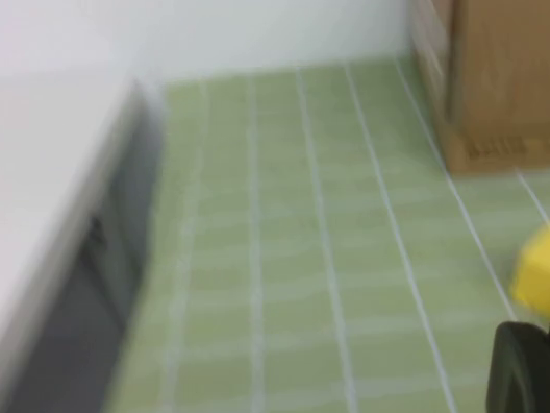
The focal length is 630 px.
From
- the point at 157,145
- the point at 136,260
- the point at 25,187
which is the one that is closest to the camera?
the point at 25,187

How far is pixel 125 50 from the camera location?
0.639m

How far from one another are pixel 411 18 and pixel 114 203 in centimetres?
38.0

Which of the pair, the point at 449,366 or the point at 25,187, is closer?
the point at 449,366

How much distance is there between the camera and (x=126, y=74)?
0.649m

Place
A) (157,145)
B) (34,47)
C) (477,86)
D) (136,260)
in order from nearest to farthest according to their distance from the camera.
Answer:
1. (477,86)
2. (34,47)
3. (157,145)
4. (136,260)

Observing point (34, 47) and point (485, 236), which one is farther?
point (34, 47)

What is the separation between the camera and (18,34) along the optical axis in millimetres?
631

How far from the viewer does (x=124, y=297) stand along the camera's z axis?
2.638 feet

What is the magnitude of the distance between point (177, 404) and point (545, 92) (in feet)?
0.970

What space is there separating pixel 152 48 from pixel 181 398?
406 mm

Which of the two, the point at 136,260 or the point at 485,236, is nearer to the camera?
the point at 485,236

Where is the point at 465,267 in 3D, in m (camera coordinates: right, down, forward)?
(0.117, 0.037, 0.384)

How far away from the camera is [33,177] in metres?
0.510

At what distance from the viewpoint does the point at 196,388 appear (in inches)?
13.29

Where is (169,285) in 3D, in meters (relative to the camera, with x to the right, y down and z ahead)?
(-0.068, 0.051, 0.408)

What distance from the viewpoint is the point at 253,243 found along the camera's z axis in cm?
42.8

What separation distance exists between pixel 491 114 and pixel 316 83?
22.5cm

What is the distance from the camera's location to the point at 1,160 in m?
0.539

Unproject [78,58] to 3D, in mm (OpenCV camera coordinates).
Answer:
(-198, -149, 646)

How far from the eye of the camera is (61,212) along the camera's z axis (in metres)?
0.468

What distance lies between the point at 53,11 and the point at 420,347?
0.480 metres

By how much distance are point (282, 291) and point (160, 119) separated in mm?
352
